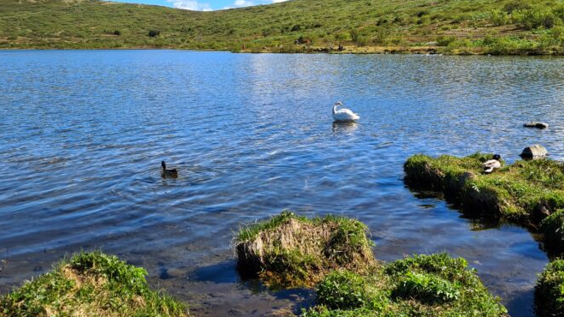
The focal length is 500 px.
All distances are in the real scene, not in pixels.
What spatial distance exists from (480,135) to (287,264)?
68.1 ft

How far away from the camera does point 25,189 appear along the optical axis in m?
20.2

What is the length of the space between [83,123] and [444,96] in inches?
1200

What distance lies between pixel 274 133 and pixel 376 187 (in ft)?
41.1

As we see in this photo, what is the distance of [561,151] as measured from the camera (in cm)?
2550

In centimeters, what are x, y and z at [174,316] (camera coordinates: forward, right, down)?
(1104, -234, 343)

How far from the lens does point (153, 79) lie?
215 ft

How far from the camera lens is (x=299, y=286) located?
498 inches

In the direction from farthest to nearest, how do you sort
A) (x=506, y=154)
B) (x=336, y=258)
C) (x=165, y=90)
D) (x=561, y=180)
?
1. (x=165, y=90)
2. (x=506, y=154)
3. (x=561, y=180)
4. (x=336, y=258)

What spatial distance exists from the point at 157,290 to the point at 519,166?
53.2 feet

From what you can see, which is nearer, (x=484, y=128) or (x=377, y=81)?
(x=484, y=128)

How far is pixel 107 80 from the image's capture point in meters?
63.9

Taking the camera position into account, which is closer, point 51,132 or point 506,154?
point 506,154

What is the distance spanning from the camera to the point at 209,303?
1202 cm

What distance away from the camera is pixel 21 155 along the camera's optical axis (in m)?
25.4

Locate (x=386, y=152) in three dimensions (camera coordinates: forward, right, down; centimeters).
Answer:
(2678, 564, -30)

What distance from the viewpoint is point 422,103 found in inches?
1648

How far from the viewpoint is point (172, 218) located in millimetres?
17655

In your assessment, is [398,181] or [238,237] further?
[398,181]

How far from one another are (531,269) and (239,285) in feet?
26.0

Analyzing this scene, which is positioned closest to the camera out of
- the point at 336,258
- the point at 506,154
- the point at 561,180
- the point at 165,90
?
the point at 336,258

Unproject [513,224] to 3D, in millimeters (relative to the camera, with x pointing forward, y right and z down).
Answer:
(16739, 7876, 2220)

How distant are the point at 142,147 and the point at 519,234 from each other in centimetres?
1962
